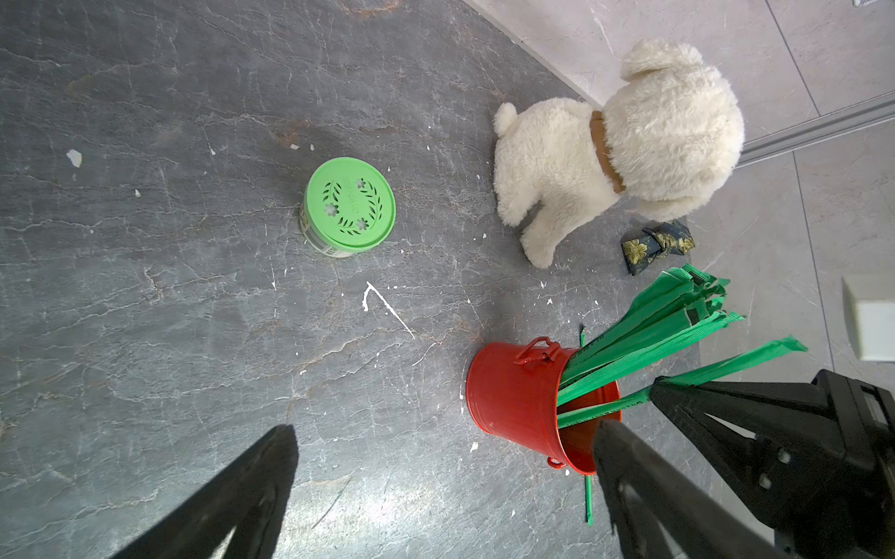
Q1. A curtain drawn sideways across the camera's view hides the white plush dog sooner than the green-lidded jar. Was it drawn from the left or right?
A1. right

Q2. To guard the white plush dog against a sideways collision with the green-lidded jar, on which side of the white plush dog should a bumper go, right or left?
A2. left

